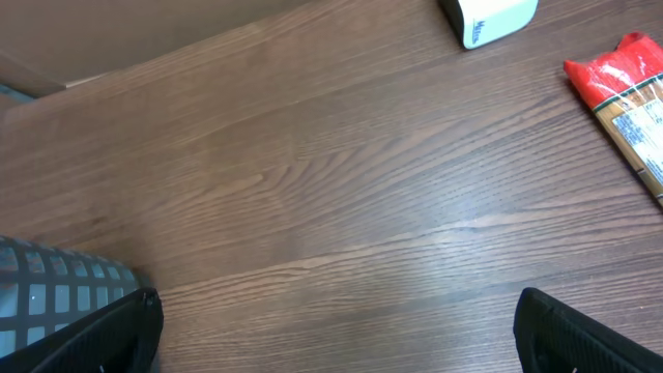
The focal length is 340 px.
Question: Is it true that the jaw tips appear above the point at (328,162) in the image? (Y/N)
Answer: N.

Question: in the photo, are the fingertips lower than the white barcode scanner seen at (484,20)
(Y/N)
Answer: Y.

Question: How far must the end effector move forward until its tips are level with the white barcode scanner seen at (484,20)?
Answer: Something like 36.6 centimeters.

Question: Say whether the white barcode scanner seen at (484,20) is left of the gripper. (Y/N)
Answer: N.

